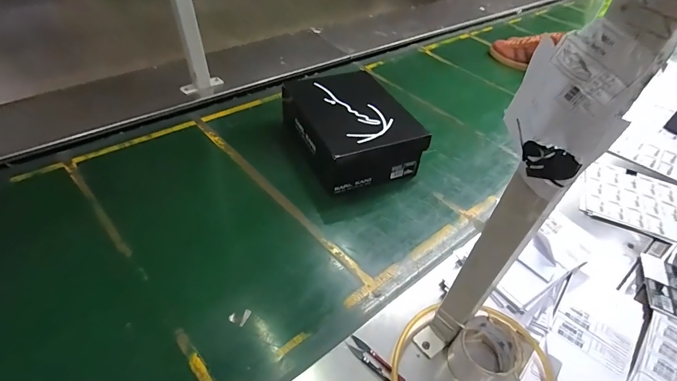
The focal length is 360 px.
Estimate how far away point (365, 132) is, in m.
0.811
